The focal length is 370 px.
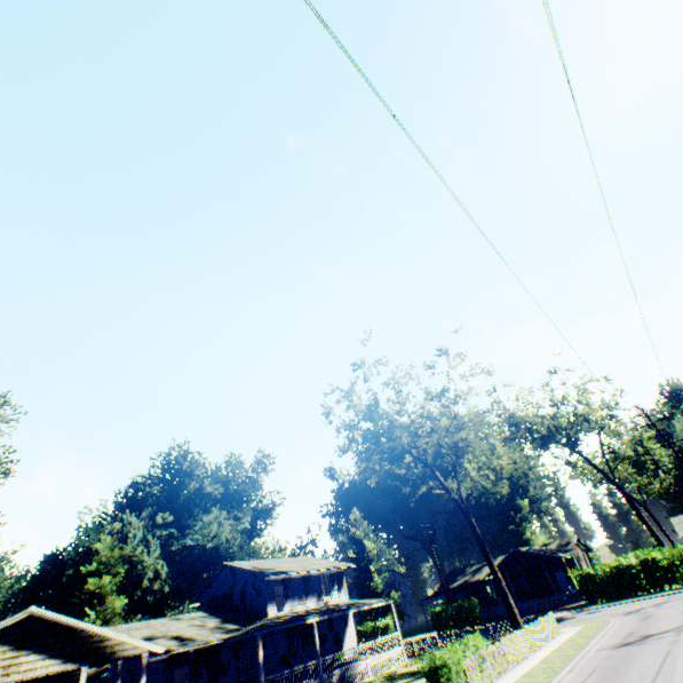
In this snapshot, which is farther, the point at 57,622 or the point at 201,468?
the point at 201,468

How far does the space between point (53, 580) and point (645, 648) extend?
5551 centimetres

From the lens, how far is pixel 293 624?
25.2 m

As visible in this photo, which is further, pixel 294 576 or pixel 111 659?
pixel 294 576

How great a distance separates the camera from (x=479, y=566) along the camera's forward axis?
5860 cm

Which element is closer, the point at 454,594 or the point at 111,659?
the point at 111,659

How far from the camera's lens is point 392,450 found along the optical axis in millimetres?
30683

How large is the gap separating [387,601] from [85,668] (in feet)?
83.4

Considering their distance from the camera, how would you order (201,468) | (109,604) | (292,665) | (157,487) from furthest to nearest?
(157,487) → (201,468) → (109,604) → (292,665)

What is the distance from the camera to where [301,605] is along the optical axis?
32.0 m

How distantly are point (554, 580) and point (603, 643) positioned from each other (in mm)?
35997

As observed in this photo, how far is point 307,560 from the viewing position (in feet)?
127

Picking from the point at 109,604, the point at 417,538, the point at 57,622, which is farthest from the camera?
the point at 417,538

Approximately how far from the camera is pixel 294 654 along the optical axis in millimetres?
29566

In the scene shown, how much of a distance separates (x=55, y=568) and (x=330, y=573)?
110 ft

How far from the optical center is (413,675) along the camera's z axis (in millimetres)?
24649

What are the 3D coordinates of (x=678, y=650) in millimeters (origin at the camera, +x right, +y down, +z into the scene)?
(14413, 13425, 15981)

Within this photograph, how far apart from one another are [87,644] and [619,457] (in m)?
59.4

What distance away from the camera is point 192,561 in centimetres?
4546

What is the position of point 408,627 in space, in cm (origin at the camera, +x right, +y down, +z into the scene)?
(1334, 5783, 7281)

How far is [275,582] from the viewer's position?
31323 millimetres

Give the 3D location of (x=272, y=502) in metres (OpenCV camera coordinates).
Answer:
(-10.02, 24.16, 52.79)

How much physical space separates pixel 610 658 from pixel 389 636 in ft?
68.0
